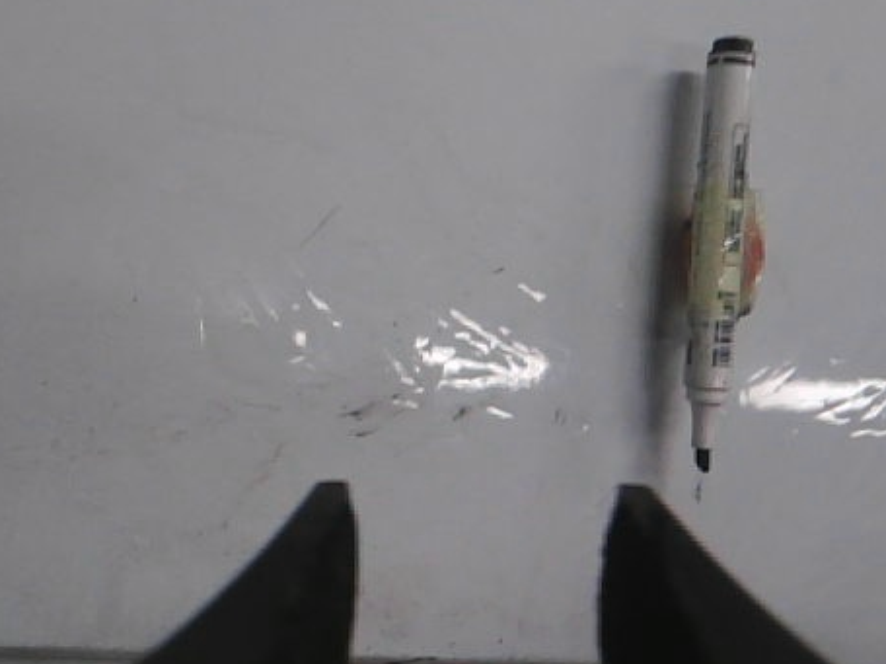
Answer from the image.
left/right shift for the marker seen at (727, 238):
Right by 7.7 cm
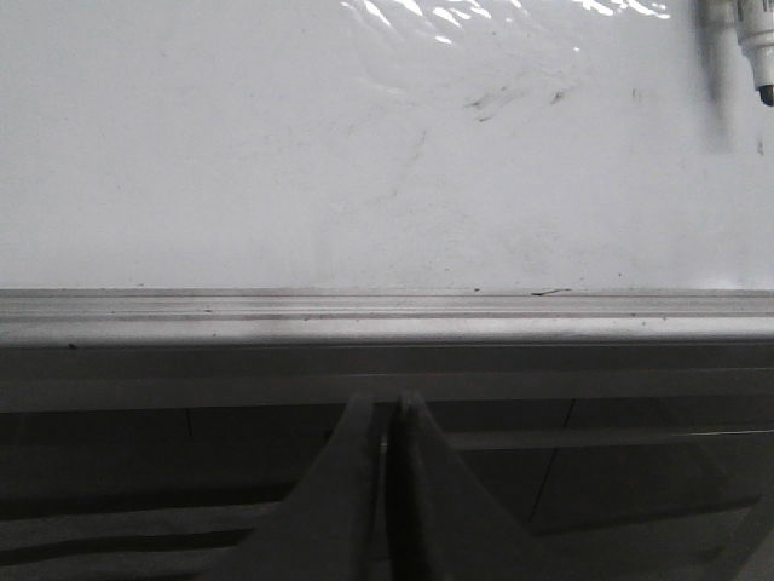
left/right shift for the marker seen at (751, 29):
Right by 14.1 cm
